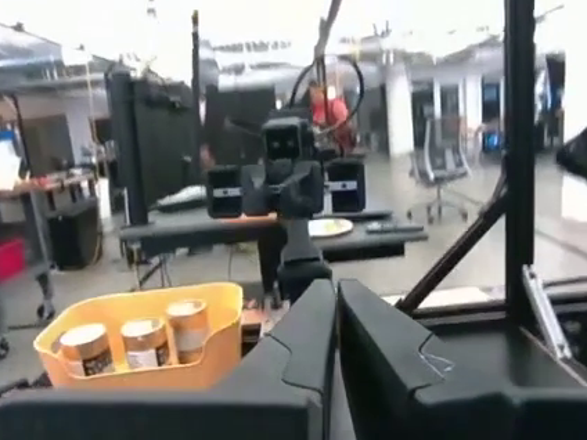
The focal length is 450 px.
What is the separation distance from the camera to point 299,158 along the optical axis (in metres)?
0.55

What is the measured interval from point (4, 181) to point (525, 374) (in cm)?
356.6

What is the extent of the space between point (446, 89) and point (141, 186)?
13.560ft

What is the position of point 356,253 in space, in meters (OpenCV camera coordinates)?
(0.167, 0.090, 1.192)

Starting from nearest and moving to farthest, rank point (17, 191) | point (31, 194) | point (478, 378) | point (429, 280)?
point (478, 378) < point (429, 280) < point (17, 191) < point (31, 194)

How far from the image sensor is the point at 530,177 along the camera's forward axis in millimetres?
720

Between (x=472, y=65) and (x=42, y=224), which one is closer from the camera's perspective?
(x=42, y=224)

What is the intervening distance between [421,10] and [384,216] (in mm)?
3775

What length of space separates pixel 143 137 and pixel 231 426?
1312 mm

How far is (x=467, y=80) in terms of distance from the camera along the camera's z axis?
4.59m

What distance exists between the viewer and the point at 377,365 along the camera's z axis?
7.1 cm

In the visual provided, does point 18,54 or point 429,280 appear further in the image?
point 18,54

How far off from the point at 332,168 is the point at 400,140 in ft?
14.59

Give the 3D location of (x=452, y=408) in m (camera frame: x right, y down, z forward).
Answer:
(0.017, 0.020, 0.048)

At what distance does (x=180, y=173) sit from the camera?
169.7 cm

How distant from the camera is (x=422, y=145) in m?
4.78

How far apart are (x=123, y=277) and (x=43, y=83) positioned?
2368mm

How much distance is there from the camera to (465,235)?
0.76m

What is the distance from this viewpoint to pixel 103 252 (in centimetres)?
448.9

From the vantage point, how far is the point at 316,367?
2.51 inches

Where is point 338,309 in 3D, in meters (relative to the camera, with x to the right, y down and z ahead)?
(0.009, 0.018, 0.089)

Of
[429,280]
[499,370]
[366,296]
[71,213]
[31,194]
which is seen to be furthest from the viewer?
[71,213]

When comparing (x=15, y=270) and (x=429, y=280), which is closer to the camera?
(x=429, y=280)
